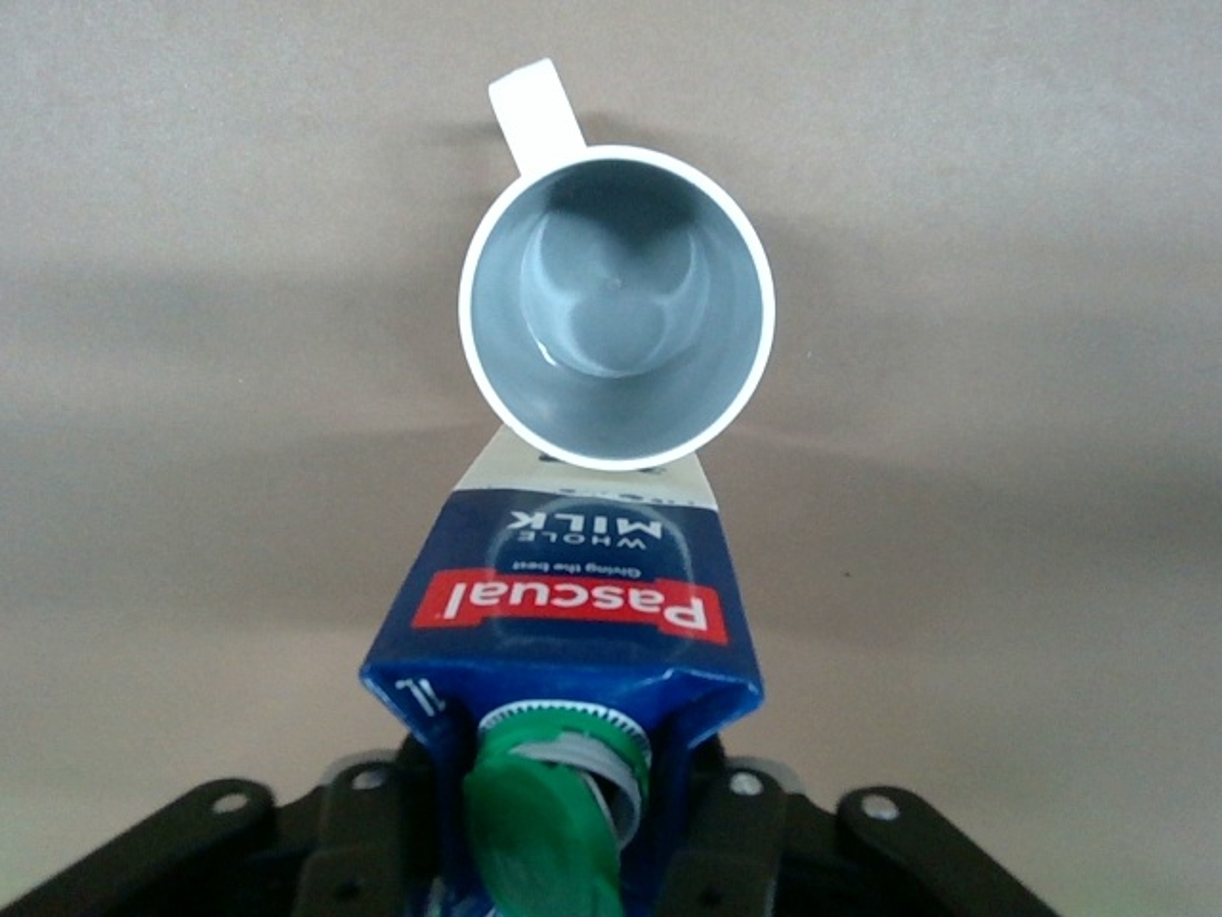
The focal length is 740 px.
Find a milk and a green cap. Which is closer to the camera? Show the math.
Milk: at (575, 619), depth ≈ 13.4 cm
Green cap: at (550, 824), depth ≈ 11.2 cm
Compare the depths: 11.2 < 13.4
Closer: green cap
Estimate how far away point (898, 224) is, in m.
0.271
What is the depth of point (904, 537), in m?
0.314
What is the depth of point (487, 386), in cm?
19.3
